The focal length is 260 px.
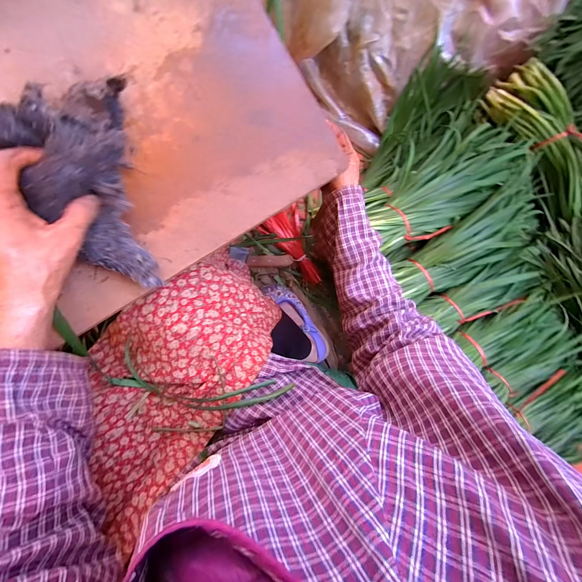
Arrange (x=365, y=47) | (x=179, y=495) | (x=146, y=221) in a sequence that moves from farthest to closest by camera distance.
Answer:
1. (x=365, y=47)
2. (x=146, y=221)
3. (x=179, y=495)

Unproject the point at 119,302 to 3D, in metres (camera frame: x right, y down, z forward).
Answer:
(-0.193, 0.013, 0.290)

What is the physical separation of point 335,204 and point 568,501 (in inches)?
13.22

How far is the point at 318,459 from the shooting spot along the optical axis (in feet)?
0.65

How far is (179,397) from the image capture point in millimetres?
356

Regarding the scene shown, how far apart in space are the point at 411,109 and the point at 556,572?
77.9 centimetres

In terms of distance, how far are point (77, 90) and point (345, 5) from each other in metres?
0.44

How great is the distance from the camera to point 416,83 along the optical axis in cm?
58.6

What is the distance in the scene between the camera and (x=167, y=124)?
29.1cm

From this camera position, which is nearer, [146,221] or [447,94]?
[146,221]

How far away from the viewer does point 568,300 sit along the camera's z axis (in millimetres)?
525

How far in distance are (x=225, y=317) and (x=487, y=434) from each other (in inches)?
12.01

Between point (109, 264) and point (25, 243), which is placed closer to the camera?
point (25, 243)

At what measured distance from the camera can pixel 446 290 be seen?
1.766ft

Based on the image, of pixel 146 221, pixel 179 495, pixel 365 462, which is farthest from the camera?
pixel 146 221

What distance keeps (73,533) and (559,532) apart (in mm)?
349

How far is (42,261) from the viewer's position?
0.708ft

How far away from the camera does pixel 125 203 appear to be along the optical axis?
0.886ft

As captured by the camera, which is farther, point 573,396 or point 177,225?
point 573,396

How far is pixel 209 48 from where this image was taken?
0.29 m

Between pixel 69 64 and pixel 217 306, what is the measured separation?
308 millimetres

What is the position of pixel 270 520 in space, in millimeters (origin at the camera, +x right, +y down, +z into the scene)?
(-13, 147, 166)

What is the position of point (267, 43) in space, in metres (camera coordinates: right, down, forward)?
(-0.027, -0.291, 0.303)
